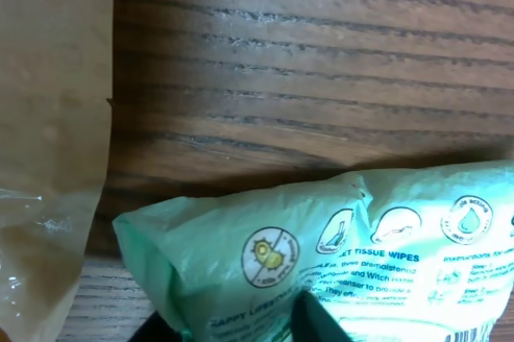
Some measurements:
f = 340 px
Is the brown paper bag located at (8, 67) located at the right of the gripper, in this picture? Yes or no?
no
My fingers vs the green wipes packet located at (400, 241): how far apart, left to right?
right 1.6 inches
